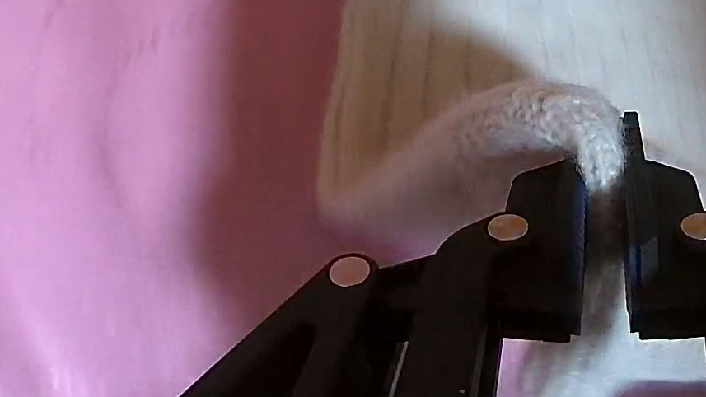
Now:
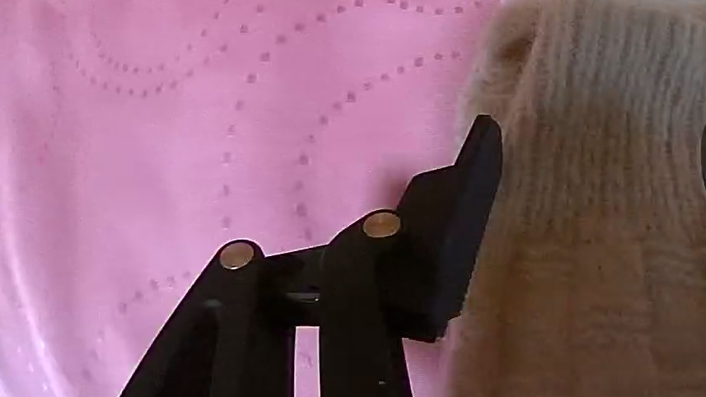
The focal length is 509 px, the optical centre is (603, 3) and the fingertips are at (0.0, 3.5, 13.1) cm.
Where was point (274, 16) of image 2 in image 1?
out of view
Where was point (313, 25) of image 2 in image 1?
out of view
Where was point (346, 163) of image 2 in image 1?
[146, 116]
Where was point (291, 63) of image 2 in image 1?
out of view
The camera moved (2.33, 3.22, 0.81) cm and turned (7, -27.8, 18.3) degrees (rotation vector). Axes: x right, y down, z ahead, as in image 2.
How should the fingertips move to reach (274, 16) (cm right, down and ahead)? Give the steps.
Same point in image 1: out of view, so can't triangulate
Estimated depth: about 17.4 cm
Right of the camera: about -13.3 cm
Down from the camera: about 0.6 cm
From the fingertips = (right, down, depth) - fingertips = (-13.3, 0.6, 17.4) - (0.0, 3.5, 13.1) = (-13.3, -2.9, 4.3) cm
Between the fingers? no
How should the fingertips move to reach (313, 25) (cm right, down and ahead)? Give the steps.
Same point in image 1: out of view, so can't triangulate
Estimated depth: about 17.4 cm
Right of the camera: about -11.3 cm
Down from the camera: about 0.9 cm
From the fingertips = (right, down, depth) - fingertips = (-11.3, 0.9, 17.4) - (0.0, 3.5, 13.1) = (-11.3, -2.6, 4.3) cm
Between the fingers? no
